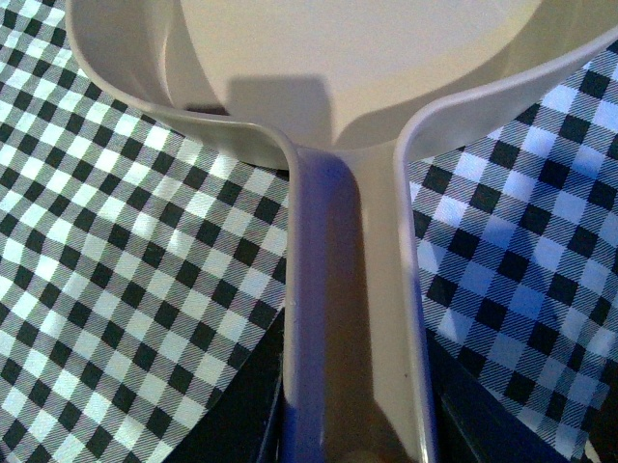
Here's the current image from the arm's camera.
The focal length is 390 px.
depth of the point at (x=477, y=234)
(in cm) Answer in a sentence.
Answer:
The camera is 15.3 cm from the point at (x=477, y=234).
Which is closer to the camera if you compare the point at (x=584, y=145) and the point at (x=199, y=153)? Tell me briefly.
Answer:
The point at (x=584, y=145).
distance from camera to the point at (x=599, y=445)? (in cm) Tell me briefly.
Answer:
About 14.6 cm.
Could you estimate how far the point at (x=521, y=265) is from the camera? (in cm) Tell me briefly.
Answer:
Estimated at 14.9 cm.
